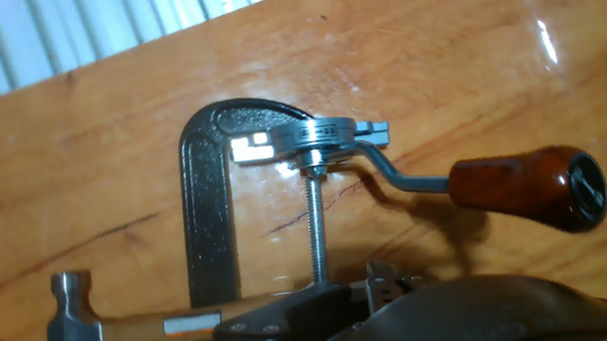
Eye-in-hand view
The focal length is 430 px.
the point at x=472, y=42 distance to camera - 438 mm.
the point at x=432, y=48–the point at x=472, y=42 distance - 42 mm.
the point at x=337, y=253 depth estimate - 426 mm.
